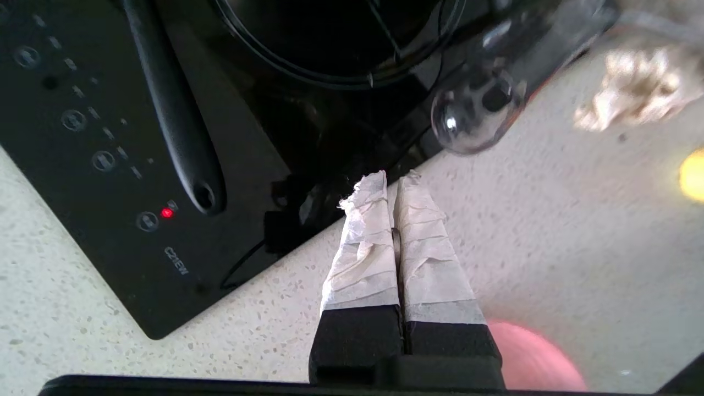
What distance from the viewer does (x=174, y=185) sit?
9.30 inches

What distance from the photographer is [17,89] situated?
21.7 centimetres

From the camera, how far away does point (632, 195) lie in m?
0.304

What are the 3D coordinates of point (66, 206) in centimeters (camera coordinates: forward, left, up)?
(22.4, 18.1, -0.2)

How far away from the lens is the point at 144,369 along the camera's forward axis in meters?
0.240

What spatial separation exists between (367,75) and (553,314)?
245mm

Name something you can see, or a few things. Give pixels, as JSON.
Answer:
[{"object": "plate", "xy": [533, 357]}]

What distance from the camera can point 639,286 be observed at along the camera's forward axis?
0.310 metres

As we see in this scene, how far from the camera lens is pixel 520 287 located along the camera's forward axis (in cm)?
28.9

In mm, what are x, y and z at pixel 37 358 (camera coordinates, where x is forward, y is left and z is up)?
(227, 202, -99)

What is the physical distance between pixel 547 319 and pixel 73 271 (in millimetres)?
353

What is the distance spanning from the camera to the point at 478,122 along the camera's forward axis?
0.161 m

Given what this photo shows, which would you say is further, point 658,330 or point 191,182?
point 658,330

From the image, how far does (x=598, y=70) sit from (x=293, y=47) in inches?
9.78

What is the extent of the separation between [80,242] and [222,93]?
5.21 inches

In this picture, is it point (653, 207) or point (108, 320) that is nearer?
point (108, 320)

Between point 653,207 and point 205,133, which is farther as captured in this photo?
point 653,207

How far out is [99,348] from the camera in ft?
0.768
